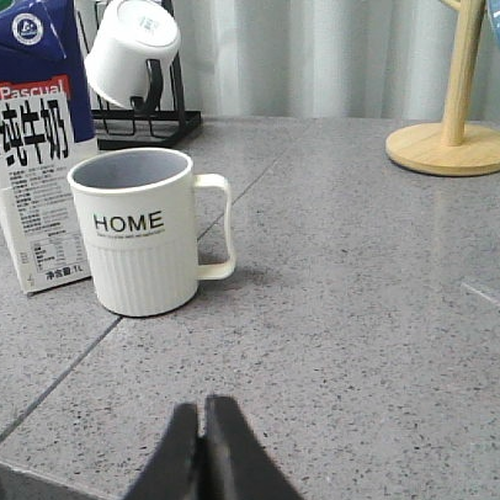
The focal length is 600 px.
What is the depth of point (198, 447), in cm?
9.4
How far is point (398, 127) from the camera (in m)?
0.724
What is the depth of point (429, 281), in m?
0.431
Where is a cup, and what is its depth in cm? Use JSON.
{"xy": [132, 193], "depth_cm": 36.9}
